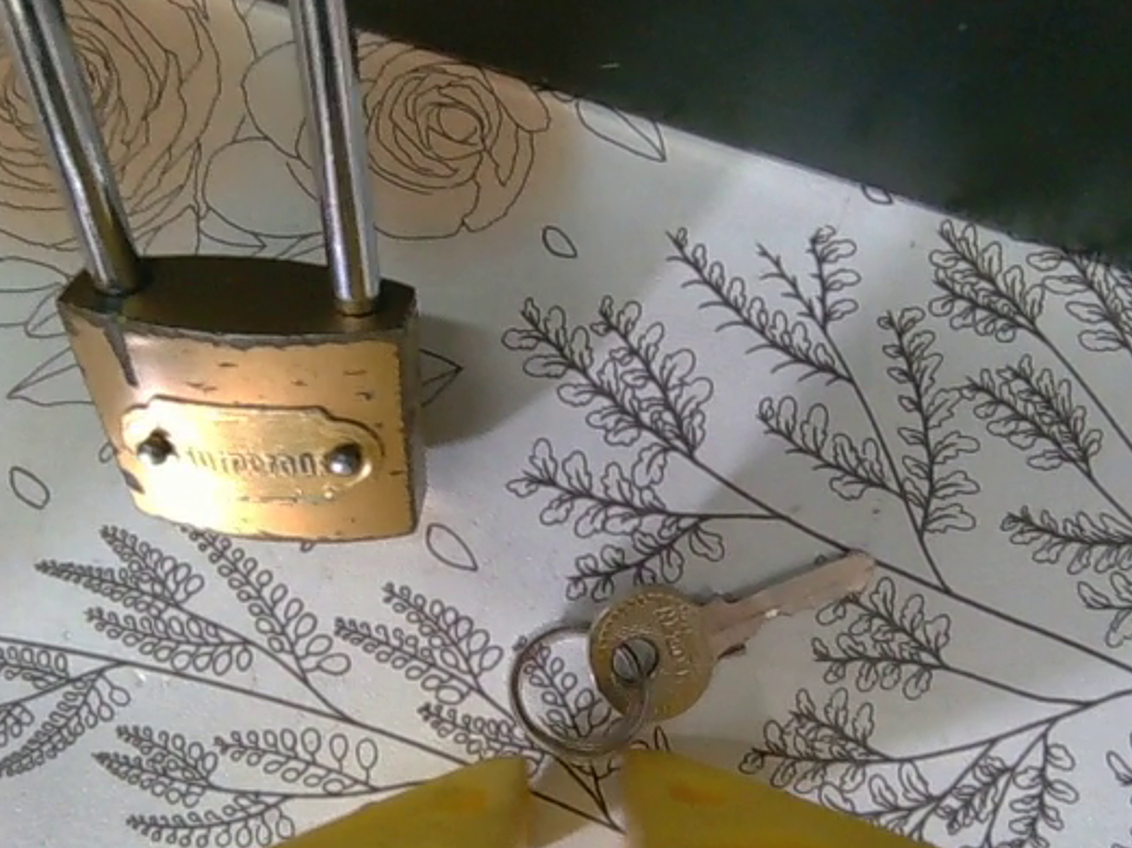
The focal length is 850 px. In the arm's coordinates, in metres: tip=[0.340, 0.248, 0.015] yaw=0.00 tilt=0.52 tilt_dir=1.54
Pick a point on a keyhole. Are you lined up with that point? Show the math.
Keyhole: at (634, 658)
Spot straight below the gripper: (576, 791)
Error right in the image ≈ 0.007 m
Error up in the image ≈ 0.015 m
Image right, in the arm's axes = (cos(yaw), sin(yaw)) = (cos(0.00), sin(0.00)) = (1.000, 0.000)
Image up, in the arm's axes = (-sin(yaw), cos(yaw)) = (0.000, 1.000)
Move = error right × image right + error up × image up = 0.007 × (1.000, 0.000) + 0.015 × (0.000, 1.000) = (0.007, 0.015) m
New position = tip + move = (0.340, 0.248) + (0.007, 0.015) = (0.347, 0.263) m
Distance to move = √(0.007² + 0.015²) = 0.017 m
Lined up (within 0.02 m)? 0.017 < 0.02, so yes
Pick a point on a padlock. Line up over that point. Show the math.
Padlock: at (252, 384)
Spot straight below the gripper: (576, 791)
Error right in the image ≈ -0.028 m
Error up in the image ≈ 0.042 m
Image right, in the arm's axes = (cos(yaw), sin(yaw)) = (cos(0.00), sin(0.00)) = (1.000, 0.000)
Image up, in the arm's axes = (-sin(yaw), cos(yaw)) = (0.000, 1.000)
Move = error right × image right + error up × image up = -0.028 × (1.000, 0.000) + 0.042 × (0.000, 1.000) = (-0.028, 0.042) m
New position = tip + move = (0.340, 0.248) + (-0.028, 0.042) = (0.312, 0.290) m
Distance to move = √((-0.028)² + 0.042²) = 0.050 m
Lined up already (within 0.02 m)? 0.050 ≥ 0.02, so no
